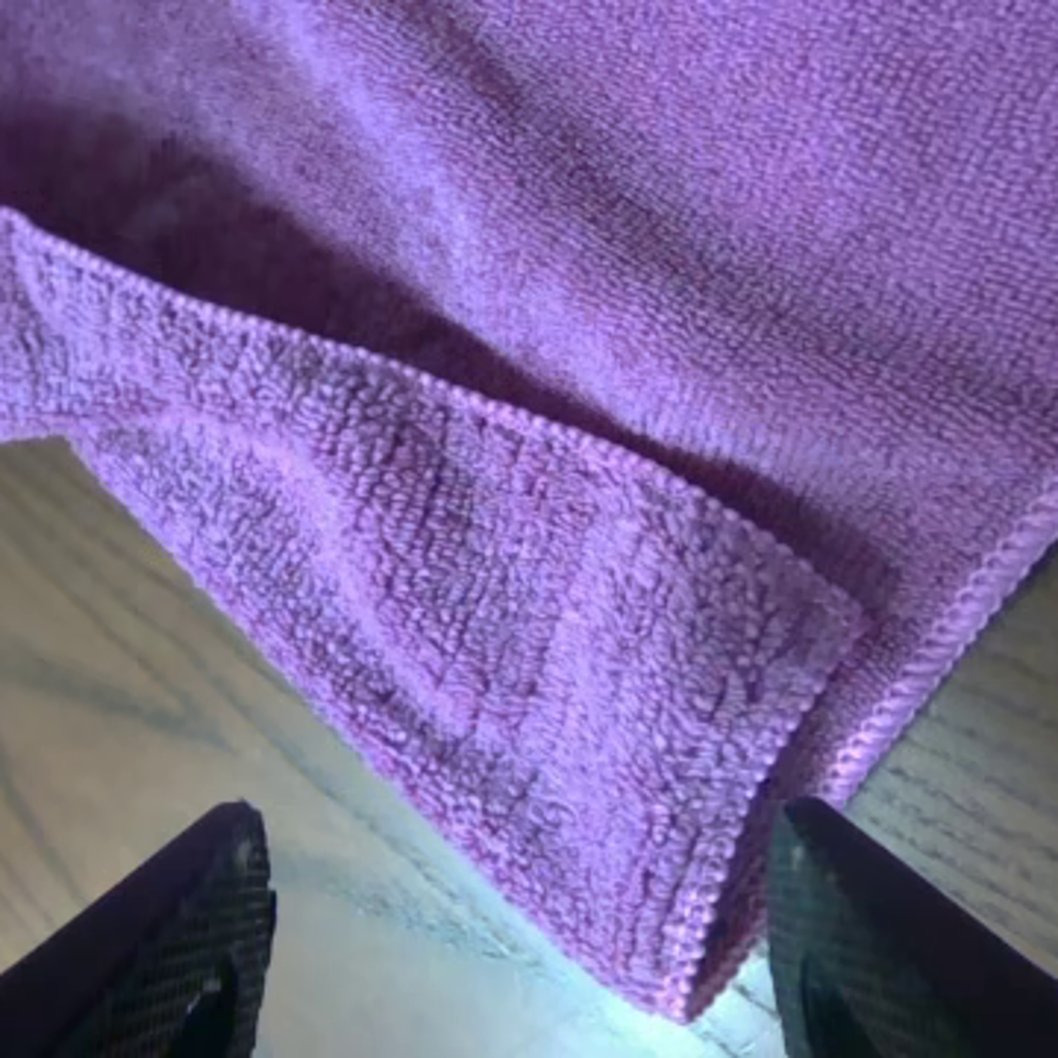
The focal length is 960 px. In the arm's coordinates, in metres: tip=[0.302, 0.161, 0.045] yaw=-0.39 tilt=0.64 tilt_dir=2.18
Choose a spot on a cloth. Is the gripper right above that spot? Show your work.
Cloth: at (603, 336)
Where the gripper would land: (671, 754)
Gap right in the picture ≈ -0.014 m
Gap up in the picture ≈ 0.057 m
Picture right, in the arm's axes = (cos(yaw), sin(yaw)) = (cos(-0.39), sin(-0.39)) = (0.925, -0.380)
Picture up, in the arm's axes = (-sin(yaw), cos(yaw)) = (0.380, 0.925)
Move = gap right × picture right + gap up × picture up = -0.014 × (0.925, -0.380) + 0.057 × (0.380, 0.925) = (0.009, 0.058) m
Target = tip + move = (0.302, 0.161) + (0.009, 0.058) = (0.311, 0.219) m
Length of the move = √(0.009² + 0.058²) = 0.059 m
Lined up (within 0.02 m)? 0.059 ≥ 0.02, so no
